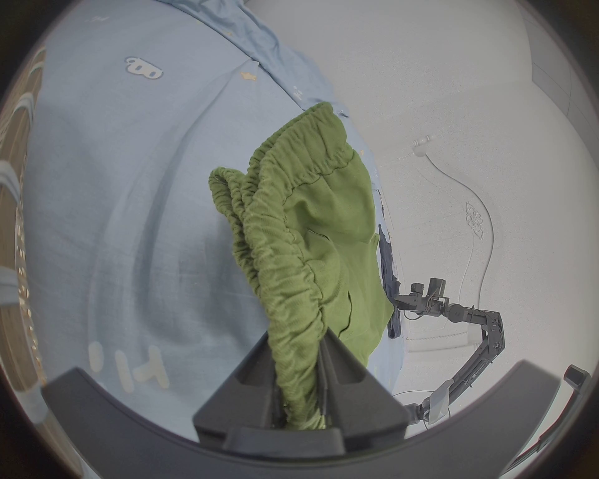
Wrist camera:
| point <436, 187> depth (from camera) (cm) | 81.5 |
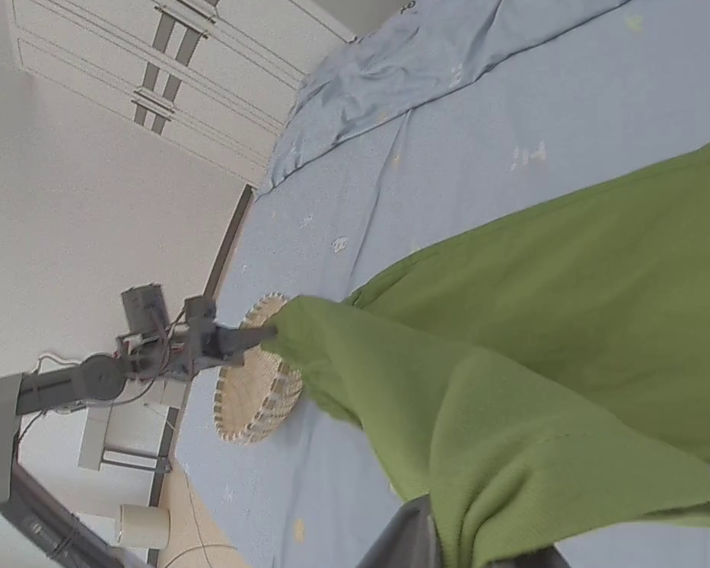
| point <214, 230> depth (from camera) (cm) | 320.9 |
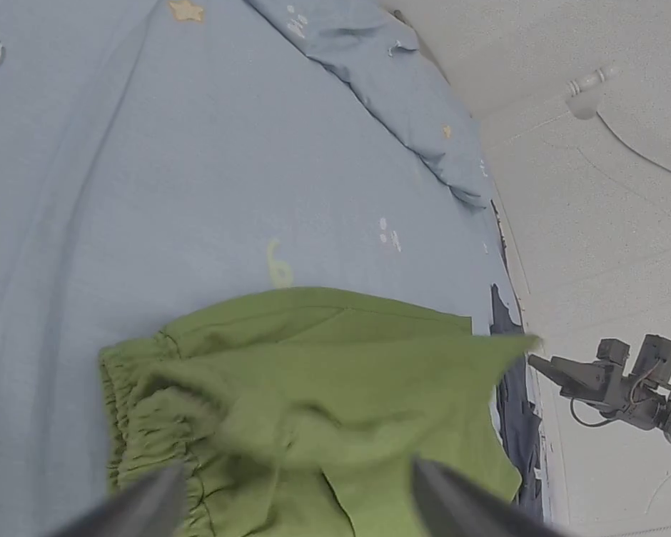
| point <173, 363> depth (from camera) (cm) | 13.5 |
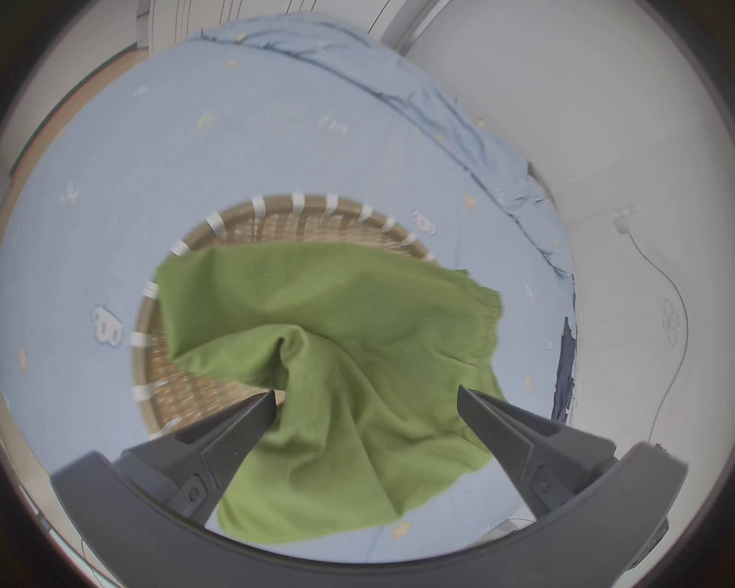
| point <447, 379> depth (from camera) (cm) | 15.2 |
